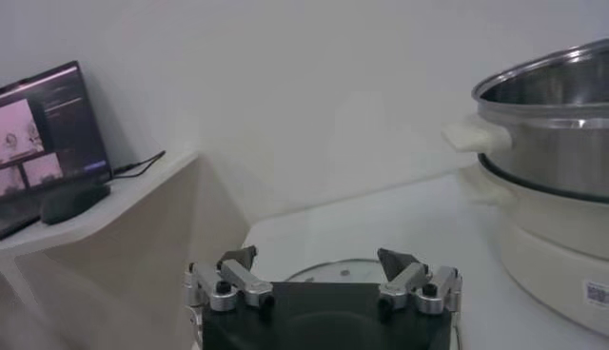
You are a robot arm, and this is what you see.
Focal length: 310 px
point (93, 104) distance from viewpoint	0.687 m
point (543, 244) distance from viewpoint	0.292 m
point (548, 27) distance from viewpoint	0.556 m
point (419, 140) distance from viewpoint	0.647 m
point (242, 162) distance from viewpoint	0.700 m
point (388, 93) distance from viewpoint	0.622 m
